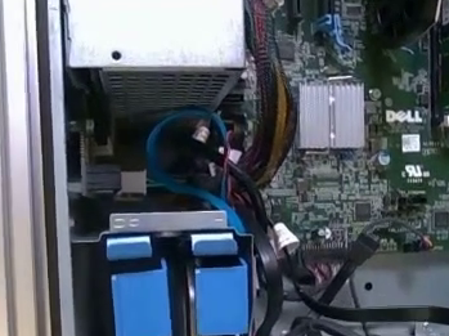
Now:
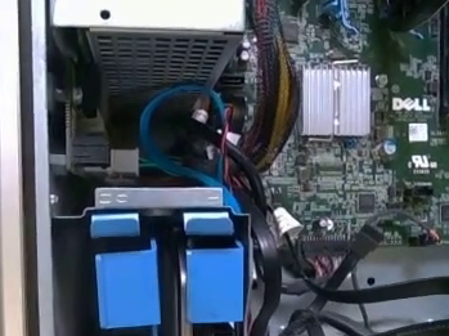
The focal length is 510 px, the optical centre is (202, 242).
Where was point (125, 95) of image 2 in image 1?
[131, 118]
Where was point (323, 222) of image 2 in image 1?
[321, 231]
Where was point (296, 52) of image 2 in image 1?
[292, 68]
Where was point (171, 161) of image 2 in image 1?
[176, 180]
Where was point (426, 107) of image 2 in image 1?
[418, 119]
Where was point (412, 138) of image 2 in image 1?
[405, 149]
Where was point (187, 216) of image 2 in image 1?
[194, 238]
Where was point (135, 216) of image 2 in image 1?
[147, 239]
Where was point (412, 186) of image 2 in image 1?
[406, 194]
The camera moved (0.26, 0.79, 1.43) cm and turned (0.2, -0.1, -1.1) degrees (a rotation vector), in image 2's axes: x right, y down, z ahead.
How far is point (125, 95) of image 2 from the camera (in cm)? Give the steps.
Same point in image 1: (131, 118)
Lens distortion: small
Without the rotation = (131, 118) rotated by (-0.2, 0.1, 1.1) degrees = (134, 119)
Disparity in y = 119 - 95 = 24 px
Pixels from centre = 119 - 242 = -123 px
Depth = (focal length * move down - pixels from centre * move ahead) / disparity = (510 * 0.79 - (-123) * 1.43) / 24 = (402.9 - (-175.89)) / 24 = 578.79 / 24 = 24.1 cm
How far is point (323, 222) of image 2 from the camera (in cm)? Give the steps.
Same point in image 1: (321, 231)
Lens distortion: small
Without the rotation = (321, 231) rotated by (-0.2, 0.1, 1.1) degrees = (322, 235)
Disparity in y = 235 - 222 = 13 px
Pixels from centre = 235 - 242 = -7 px
Depth = (focal length * move down - pixels from centre * move ahead) / disparity = (510 * 0.79 - (-7) * 1.43) / 13 = (402.9 - (-10.01)) / 13 = 412.91 / 13 = 31.8 cm
